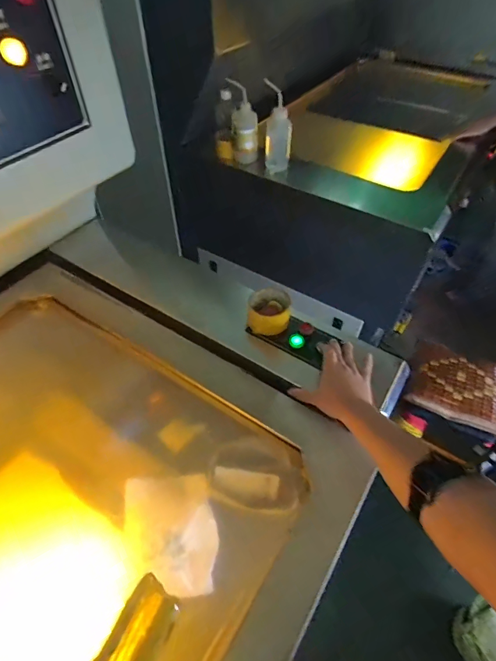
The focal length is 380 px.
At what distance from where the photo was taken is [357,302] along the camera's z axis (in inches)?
50.83

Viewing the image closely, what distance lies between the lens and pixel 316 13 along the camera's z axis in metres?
1.34

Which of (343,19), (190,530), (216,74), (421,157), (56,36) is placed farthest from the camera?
(421,157)

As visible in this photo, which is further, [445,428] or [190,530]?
[445,428]

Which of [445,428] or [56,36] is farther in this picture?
[445,428]

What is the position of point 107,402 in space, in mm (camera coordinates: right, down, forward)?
(-395, 204, 1059)

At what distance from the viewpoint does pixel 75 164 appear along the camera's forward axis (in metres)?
0.72

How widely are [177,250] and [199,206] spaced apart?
22.5 cm

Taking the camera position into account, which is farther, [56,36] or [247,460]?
[247,460]

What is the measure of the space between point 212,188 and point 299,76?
0.71 metres

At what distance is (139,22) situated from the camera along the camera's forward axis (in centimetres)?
100.7

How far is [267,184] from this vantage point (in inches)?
47.58

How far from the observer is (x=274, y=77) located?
1564 millimetres

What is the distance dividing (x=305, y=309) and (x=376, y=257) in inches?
13.12

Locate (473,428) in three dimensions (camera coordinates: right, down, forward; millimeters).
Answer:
(712, 310, 1184)

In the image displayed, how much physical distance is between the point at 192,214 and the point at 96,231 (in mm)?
518

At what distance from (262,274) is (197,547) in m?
0.98

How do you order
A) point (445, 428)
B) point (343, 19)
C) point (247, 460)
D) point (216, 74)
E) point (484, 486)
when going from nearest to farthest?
point (484, 486), point (247, 460), point (216, 74), point (445, 428), point (343, 19)

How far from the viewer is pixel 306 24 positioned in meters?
1.39

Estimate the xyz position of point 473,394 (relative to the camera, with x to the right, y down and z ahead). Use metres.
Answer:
(0.731, 0.209, 1.216)

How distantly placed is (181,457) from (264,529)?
233 mm

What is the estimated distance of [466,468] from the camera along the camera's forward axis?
0.40 metres

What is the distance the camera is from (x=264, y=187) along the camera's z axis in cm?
122.4
